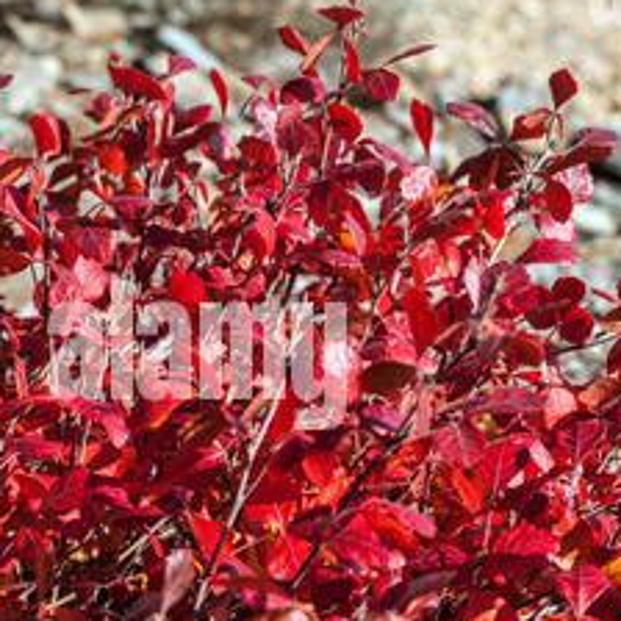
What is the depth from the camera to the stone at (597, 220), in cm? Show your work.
Edges: (573, 220), (616, 220)
Real size across the view ~ 17.6 cm
Apparent size = 616 - 573 = 43 px
Focal length ~ 1160 px
Depth = focal length * real size / apparent size = 1160 * 17.6 / 43 = 474.8 cm
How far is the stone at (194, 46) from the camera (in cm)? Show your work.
Edges: (157, 28), (225, 70)
Real size across the view ~ 39.3 cm
Apparent size = sqrt((225 - 157)**2 + (70 - 28)**2) = 80 px
Depth = focal length * real size / apparent size = 1160 * 39.3 / 80 = 569.9 cm
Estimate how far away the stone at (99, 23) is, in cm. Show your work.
Edges: (62, 15), (128, 24)
Real size across the view ~ 34.8 cm
Apparent size = sqrt((128 - 62)**2 + (24 - 15)**2) = 67 px
Depth = focal length * real size / apparent size = 1160 * 34.8 / 67 = 602.5 cm
